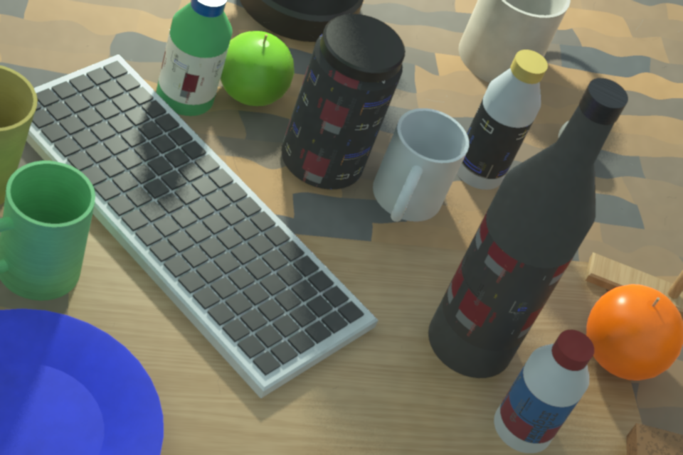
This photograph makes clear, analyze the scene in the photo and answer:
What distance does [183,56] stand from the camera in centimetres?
125.6

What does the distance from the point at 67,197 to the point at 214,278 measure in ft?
0.446

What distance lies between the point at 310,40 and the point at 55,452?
53.8cm

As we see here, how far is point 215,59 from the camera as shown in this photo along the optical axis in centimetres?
126.3

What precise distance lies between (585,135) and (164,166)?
39.5 cm

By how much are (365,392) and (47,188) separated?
0.302 m

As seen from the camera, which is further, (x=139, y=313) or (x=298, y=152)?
(x=298, y=152)

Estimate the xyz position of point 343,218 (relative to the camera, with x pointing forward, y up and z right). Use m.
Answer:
(1.275, 0.008, 0.002)

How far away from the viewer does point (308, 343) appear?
1.152 m

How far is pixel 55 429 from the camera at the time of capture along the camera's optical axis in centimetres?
105.6

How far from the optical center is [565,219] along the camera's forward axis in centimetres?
105.5

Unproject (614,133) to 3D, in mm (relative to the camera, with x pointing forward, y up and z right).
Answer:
(1449, 96, 277)

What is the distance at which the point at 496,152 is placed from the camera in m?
1.308

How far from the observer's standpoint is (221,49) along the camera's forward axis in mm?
1257

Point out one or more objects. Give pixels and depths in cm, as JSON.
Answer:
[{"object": "bottle", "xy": [195, 57], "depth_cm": 125.3}]

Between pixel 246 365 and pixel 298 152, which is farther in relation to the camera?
pixel 298 152

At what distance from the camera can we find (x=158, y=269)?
3.822 feet
